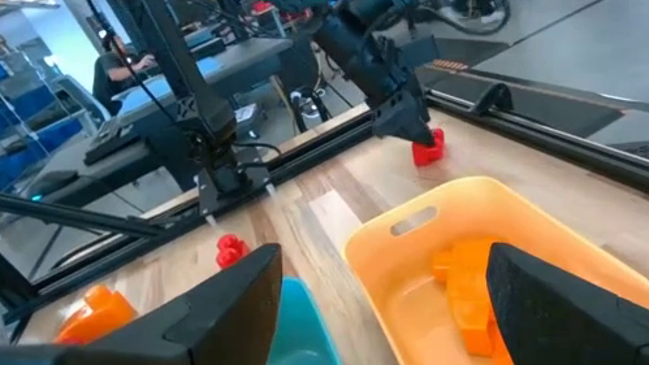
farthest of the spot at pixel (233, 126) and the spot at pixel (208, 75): the spot at pixel (208, 75)
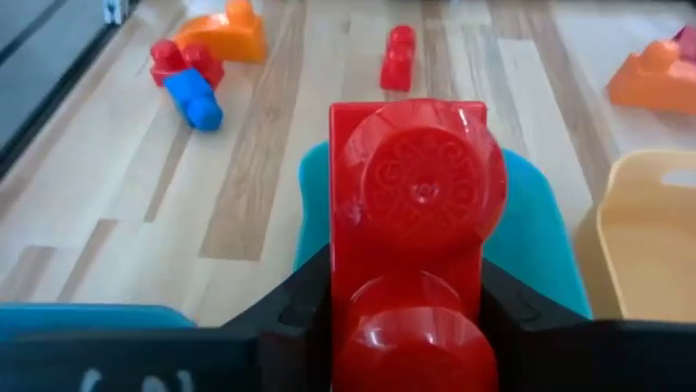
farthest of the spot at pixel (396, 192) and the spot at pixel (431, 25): the spot at pixel (431, 25)
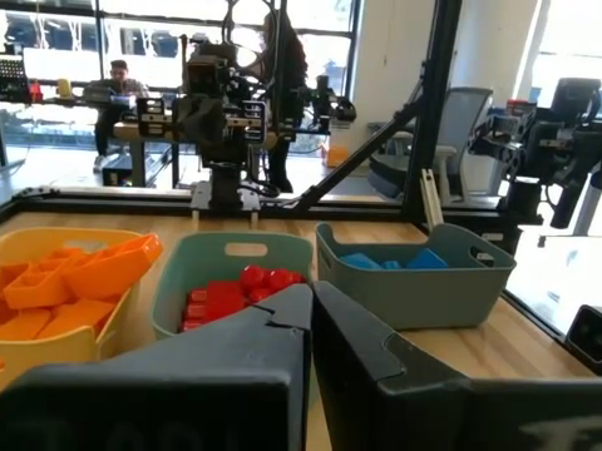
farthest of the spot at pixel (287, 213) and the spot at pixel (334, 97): the spot at pixel (334, 97)
